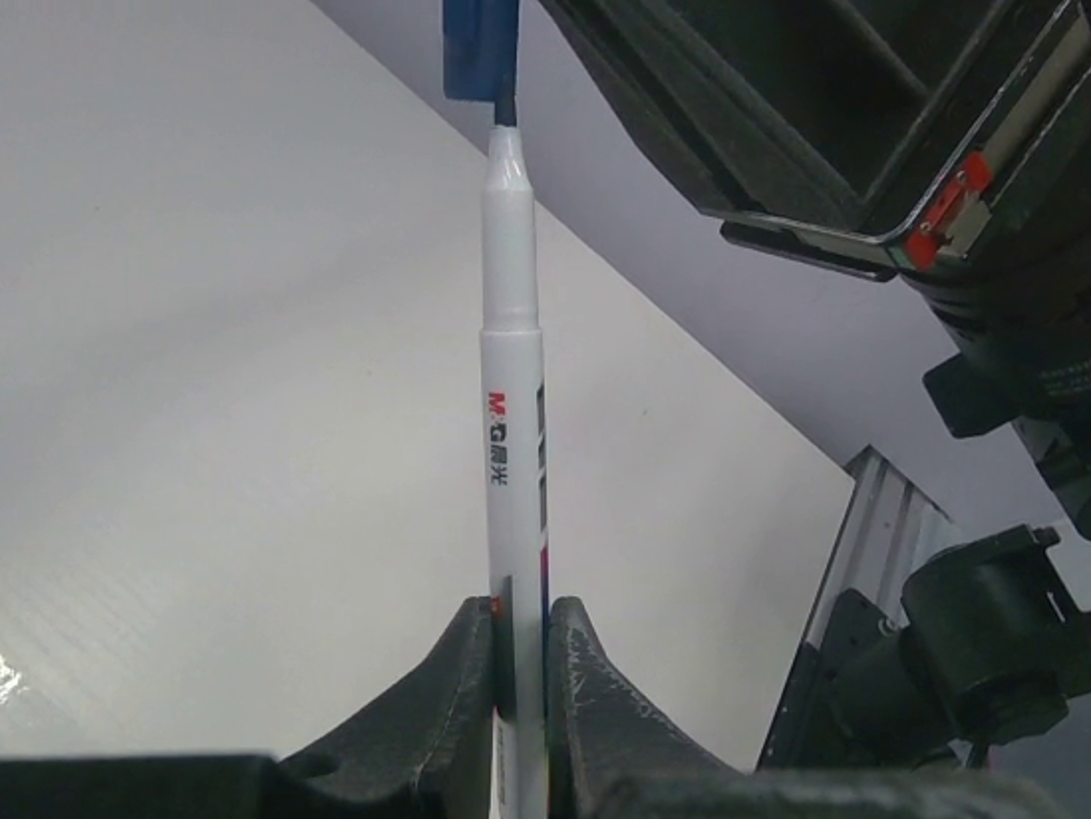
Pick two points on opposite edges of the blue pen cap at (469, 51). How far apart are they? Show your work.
Real size ≈ 1.1 cm
Edge pixels: (444, 51), (515, 51)
Size in the image = 515 - 444 = 71 px
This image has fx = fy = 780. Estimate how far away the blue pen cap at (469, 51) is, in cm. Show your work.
Depth = focal length * real size / size in the image = 780 * 1.1 / 71 = 12.1 cm
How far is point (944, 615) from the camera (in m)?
0.377
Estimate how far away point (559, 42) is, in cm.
63.3
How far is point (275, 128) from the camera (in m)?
0.528
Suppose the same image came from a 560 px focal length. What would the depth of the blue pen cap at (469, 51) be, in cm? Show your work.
Depth = focal length * real size / size in the image = 560 * 1.1 / 71 = 8.7 cm
